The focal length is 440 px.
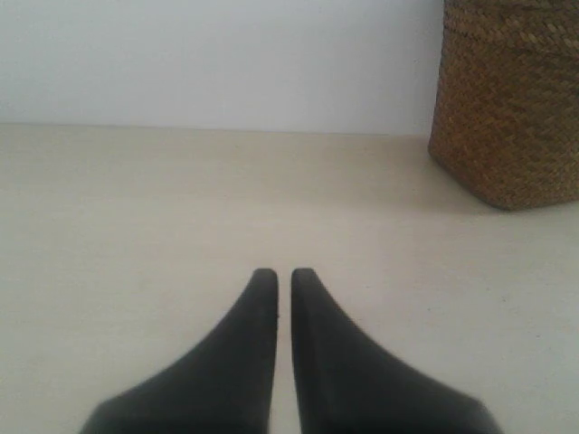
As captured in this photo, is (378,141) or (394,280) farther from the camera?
(378,141)

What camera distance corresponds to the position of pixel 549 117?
43.6cm

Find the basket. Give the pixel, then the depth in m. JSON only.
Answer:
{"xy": [511, 104], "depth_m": 0.446}

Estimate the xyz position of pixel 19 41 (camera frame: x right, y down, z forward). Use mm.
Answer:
(-367, -214, 616)

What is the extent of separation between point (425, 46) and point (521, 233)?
0.29 metres

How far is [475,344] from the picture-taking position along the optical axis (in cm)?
34.2

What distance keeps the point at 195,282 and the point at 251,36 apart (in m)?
0.36

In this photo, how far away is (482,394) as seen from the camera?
12.01 inches

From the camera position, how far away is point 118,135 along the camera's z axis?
649 millimetres

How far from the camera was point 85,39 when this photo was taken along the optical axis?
61.3 cm

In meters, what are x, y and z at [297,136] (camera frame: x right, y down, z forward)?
(0.014, -0.089, 0.660)

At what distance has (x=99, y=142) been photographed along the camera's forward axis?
2.057 ft

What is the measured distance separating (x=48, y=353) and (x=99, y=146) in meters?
0.36

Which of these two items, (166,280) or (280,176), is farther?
(280,176)

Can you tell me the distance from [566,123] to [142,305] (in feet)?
1.40

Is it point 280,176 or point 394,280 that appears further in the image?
point 280,176

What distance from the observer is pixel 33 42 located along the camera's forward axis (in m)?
0.62

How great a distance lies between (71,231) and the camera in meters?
0.45
